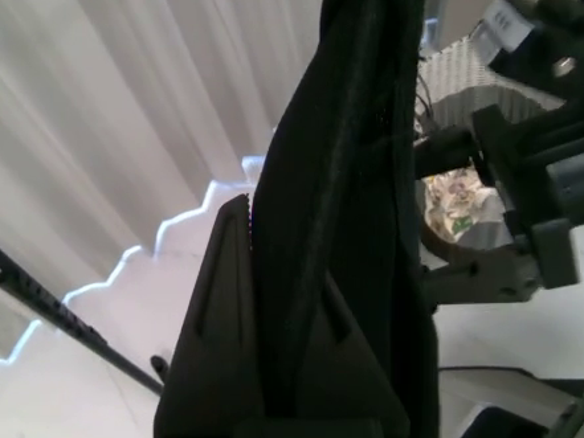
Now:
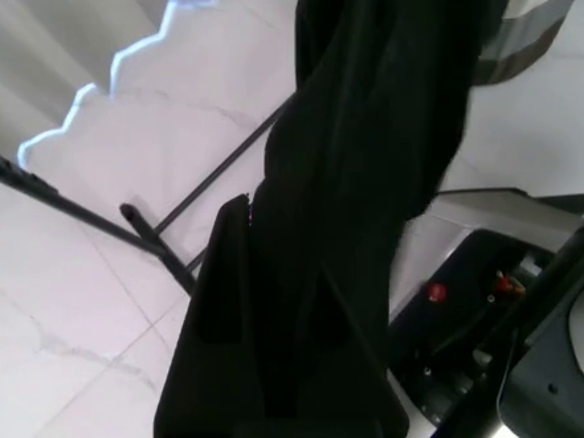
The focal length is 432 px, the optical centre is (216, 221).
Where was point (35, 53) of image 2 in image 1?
[96, 220]
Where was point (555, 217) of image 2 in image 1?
[560, 399]
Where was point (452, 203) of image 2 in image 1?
[462, 379]
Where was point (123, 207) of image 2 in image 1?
[154, 359]
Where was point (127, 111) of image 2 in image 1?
[166, 271]
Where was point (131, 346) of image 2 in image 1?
out of view
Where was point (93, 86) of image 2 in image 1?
[140, 248]
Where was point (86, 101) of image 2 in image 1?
[132, 258]
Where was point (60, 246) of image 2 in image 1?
[88, 394]
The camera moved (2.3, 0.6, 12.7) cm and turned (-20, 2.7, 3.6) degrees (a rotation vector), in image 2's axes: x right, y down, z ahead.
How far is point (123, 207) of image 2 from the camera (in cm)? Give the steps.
Same point in image 1: (154, 359)
Lens distortion: small
Without the rotation = (154, 359) rotated by (20, -2.7, -3.6) degrees = (140, 208)
Shift in x = 140 − 123 = 17 px
Pixels from centre = 140 − 216 = -76 px
Depth = (focal length × move right − pixels from centre × move ahead) ÷ shift = (432 × 2.3 − (-76) × 12.7) ÷ 17 = (993.6 − (-965.2)) ÷ 17 = 1958.8 ÷ 17 = 115.2 cm
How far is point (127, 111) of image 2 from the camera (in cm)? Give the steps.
Same point in image 1: (166, 271)
Lens distortion: small
Without the rotation = (166, 271) rotated by (20, -2.7, -3.6) degrees = (142, 122)
Shift in x = 142 − 127 = 15 px
Pixels from centre = 142 − 216 = -74 px
Depth = (focal length × move right − pixels from centre × move ahead) ÷ shift = (432 × 2.3 − (-74) × 12.7) ÷ 15 = (993.6 − (-939.8)) ÷ 15 = 1933.4 ÷ 15 = 128.9 cm
